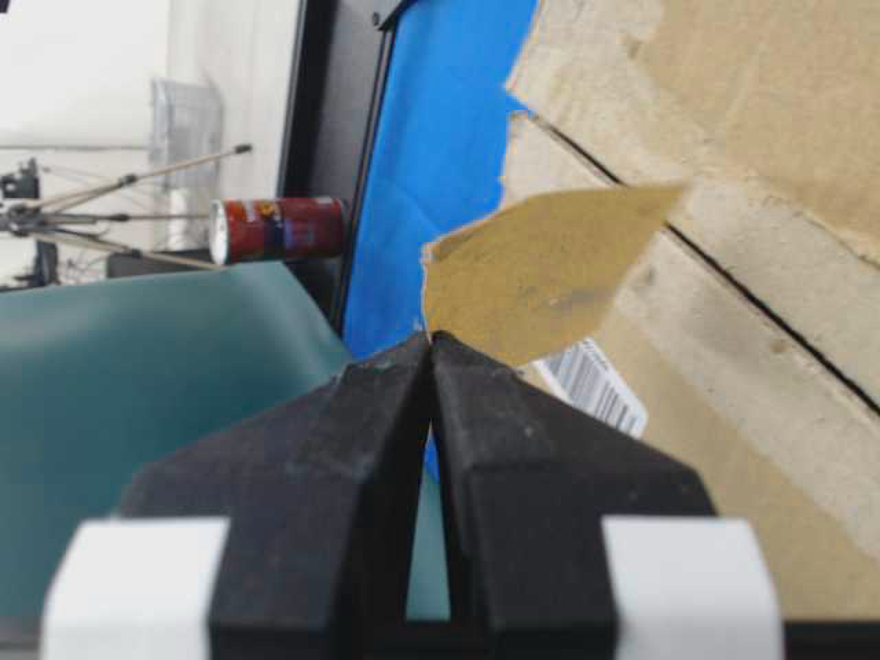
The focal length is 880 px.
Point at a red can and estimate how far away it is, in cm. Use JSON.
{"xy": [300, 227], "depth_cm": 43.3}
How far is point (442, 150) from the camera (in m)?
0.335
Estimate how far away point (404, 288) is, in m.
0.386
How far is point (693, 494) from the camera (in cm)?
6.9
